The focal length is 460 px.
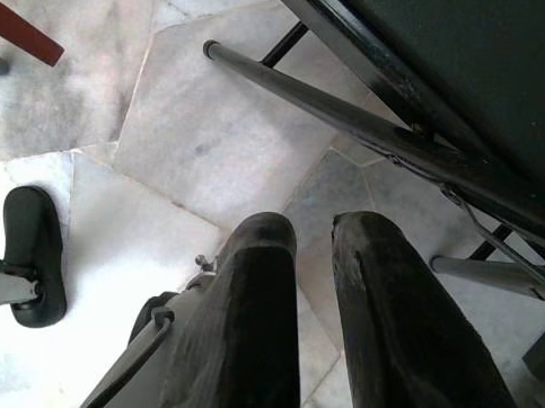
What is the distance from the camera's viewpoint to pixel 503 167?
0.200 m

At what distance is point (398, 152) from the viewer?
9.39 inches

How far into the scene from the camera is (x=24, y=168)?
646 millimetres

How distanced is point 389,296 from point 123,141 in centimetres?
62.5

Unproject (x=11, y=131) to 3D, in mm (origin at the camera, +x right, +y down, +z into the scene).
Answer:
(-359, -101, 640)

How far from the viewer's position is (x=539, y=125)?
0.635 ft

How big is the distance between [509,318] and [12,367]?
2.373ft

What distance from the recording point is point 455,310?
68 millimetres

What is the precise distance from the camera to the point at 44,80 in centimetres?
62.7

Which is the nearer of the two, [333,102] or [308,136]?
[333,102]

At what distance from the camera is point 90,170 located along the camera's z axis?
646 mm

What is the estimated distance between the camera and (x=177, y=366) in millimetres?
71

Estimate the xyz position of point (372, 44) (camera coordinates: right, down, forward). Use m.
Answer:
(0.046, -0.074, 0.206)

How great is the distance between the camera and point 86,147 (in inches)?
25.29

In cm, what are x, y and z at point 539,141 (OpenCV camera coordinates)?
(11.8, -2.8, 19.4)

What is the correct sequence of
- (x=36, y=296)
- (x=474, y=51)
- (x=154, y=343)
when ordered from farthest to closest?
(x=36, y=296), (x=154, y=343), (x=474, y=51)

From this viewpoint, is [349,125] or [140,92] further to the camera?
[140,92]

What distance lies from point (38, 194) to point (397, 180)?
49.6 cm

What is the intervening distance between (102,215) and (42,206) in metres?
0.076

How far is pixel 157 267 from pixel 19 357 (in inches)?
9.33

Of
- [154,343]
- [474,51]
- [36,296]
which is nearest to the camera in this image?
[474,51]

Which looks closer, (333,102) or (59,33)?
(333,102)

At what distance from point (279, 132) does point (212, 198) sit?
0.437ft
